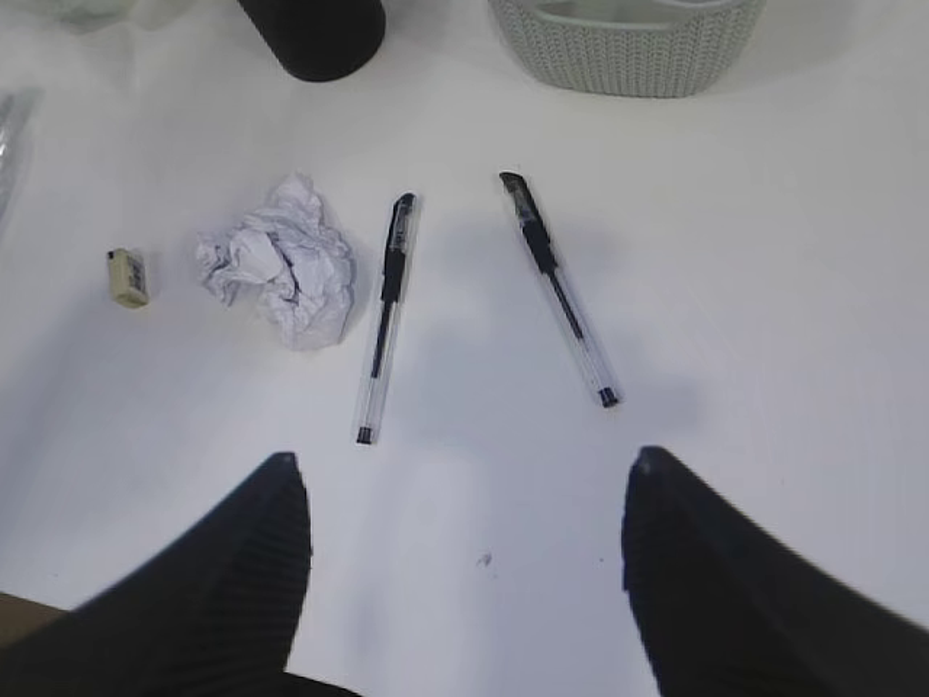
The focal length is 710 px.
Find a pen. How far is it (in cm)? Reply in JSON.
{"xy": [572, 320], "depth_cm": 38.6}
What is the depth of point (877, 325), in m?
0.356
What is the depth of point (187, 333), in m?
0.439
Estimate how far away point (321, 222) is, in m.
0.441
